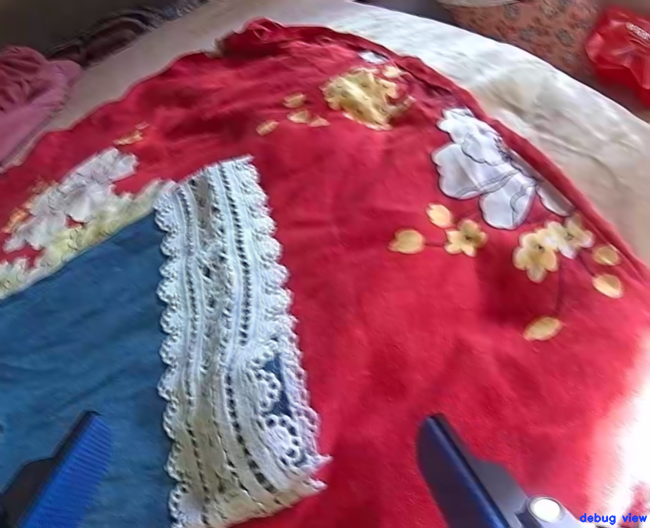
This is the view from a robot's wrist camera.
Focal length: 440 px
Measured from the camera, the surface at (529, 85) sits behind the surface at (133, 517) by 172 mm.
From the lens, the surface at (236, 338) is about 173 mm away.
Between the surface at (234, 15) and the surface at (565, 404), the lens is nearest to the surface at (565, 404).
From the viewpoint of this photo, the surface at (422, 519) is 120 mm away.
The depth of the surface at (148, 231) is 253 mm.
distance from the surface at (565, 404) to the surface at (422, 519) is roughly 63 mm
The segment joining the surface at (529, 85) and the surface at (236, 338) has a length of 310 mm.
